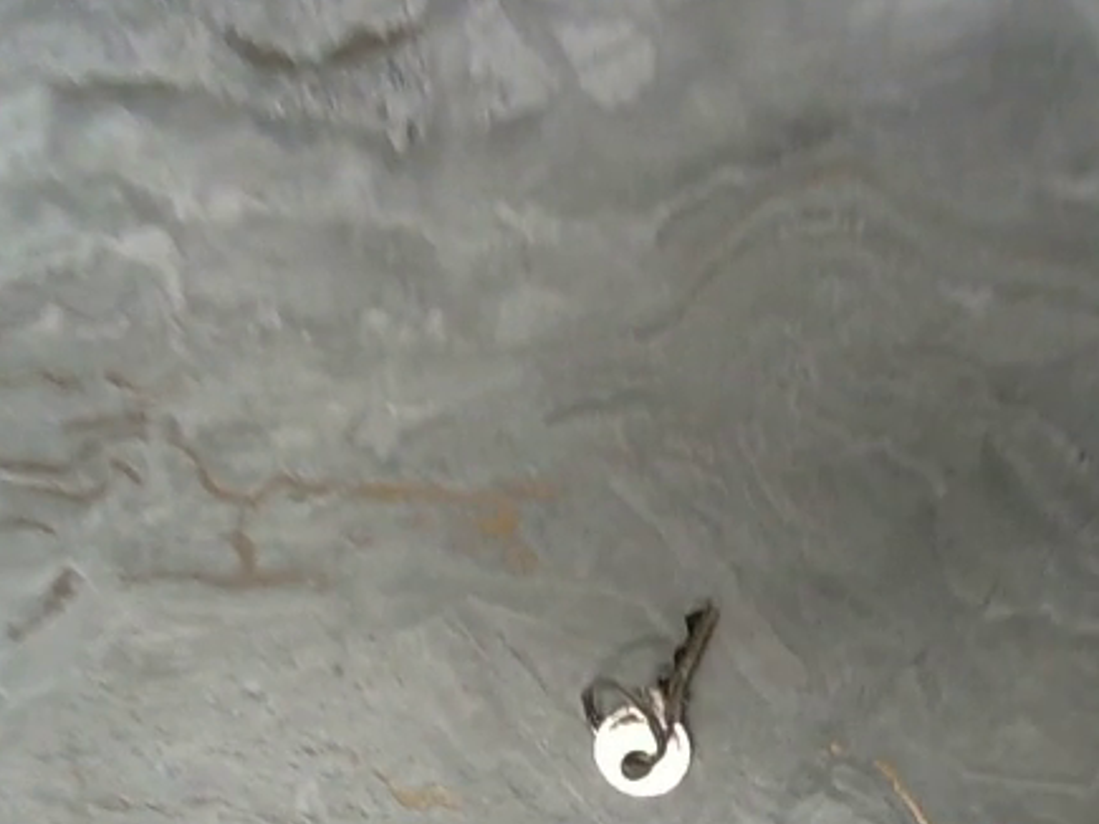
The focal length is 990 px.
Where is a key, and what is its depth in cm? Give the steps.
Location: (655, 708)
Opposite edges: (589, 682), (688, 701)
Size in the image = sqrt((688 - 589)**2 + (701 - 682)**2) = 101 px
Actual size ~ 1.6 cm
Depth = focal length * actual size / size in the image = 990 * 1.6 / 101 = 15.7 cm
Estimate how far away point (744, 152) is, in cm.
13.8
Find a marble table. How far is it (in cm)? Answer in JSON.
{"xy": [299, 296], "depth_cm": 16.7}
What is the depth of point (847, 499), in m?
0.14
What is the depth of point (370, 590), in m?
0.17
